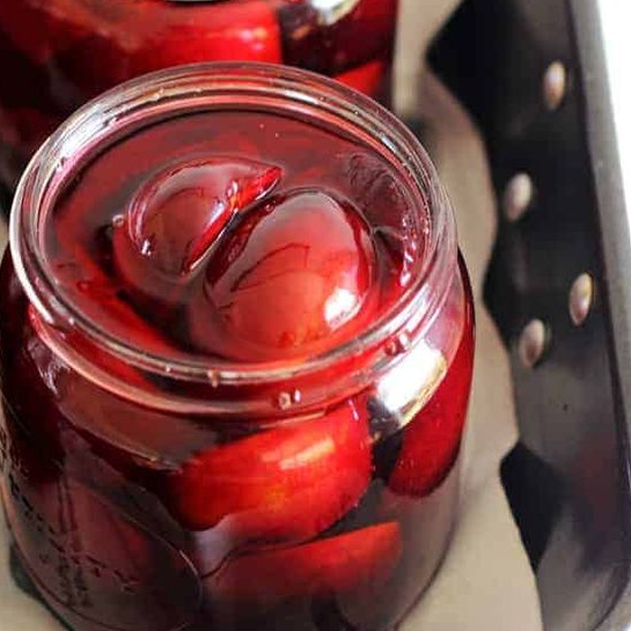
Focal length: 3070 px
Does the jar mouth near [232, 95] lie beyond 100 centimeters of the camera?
No.
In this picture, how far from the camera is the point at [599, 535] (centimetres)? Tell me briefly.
Roughly 59.9 centimeters.
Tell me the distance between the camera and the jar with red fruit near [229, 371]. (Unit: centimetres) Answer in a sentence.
It's 56.1 centimeters away.
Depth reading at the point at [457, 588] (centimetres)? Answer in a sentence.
Its depth is about 62.6 centimeters.
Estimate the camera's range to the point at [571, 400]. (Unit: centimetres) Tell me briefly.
About 63.2 centimeters.
